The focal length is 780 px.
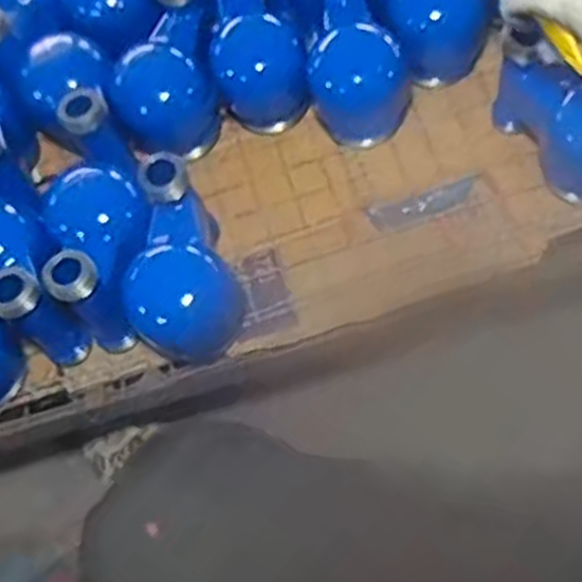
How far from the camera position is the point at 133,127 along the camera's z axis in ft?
2.52

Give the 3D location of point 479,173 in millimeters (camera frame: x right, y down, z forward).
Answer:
(181, -111, 745)

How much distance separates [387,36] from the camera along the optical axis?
726 mm

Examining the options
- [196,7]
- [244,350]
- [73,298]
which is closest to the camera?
[73,298]

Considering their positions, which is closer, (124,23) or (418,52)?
(418,52)

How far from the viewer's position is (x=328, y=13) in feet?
2.54

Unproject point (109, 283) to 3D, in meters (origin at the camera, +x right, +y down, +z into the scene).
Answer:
(-0.147, -0.005, 0.664)

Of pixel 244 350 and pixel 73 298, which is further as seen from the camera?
pixel 244 350

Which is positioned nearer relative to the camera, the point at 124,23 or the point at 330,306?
the point at 330,306

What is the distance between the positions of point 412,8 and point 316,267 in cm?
25.7

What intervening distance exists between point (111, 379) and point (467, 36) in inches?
18.00

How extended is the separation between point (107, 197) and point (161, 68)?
0.463 feet

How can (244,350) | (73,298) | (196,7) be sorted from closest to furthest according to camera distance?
(73,298) → (244,350) → (196,7)

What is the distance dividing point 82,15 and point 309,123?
244mm

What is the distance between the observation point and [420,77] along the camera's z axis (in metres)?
0.77

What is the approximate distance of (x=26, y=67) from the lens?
78.7cm

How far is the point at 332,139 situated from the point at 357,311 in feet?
0.58

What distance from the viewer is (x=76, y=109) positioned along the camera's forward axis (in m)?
0.72

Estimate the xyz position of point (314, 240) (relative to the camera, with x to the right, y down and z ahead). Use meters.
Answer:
(0.023, -0.045, 0.738)

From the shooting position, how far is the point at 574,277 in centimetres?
70.3

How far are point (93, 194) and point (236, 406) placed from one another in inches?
9.39

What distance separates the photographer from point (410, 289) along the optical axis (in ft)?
2.37

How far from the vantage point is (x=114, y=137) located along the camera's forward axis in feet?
2.39
